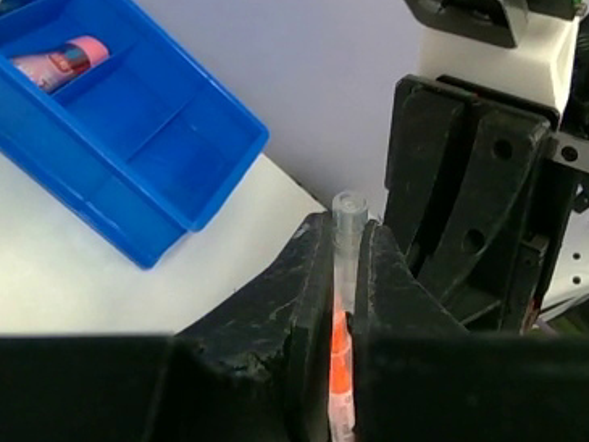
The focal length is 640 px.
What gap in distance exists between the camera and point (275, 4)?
2.499ft

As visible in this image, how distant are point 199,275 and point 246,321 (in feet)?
1.916

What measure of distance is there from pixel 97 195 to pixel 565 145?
0.459 meters

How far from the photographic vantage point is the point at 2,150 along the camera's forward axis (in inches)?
23.18

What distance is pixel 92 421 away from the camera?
0.034 metres

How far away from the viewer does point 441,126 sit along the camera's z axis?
22.1cm

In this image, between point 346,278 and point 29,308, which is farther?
point 29,308

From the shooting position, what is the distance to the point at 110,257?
1.996 ft

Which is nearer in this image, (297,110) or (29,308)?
(29,308)

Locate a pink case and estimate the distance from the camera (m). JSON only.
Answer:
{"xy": [60, 62], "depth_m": 0.624}

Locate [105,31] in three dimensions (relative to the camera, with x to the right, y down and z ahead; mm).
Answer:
(-204, -207, 701)

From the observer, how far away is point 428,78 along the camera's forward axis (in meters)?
0.236

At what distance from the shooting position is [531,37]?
0.687 feet

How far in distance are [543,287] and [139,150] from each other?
0.514m

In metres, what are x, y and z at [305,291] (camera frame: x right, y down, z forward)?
(0.002, 0.011, 0.100)

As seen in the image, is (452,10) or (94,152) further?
(94,152)

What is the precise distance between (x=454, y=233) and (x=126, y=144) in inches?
20.76

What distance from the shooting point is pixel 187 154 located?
2.426 ft

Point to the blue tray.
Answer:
[165,191]
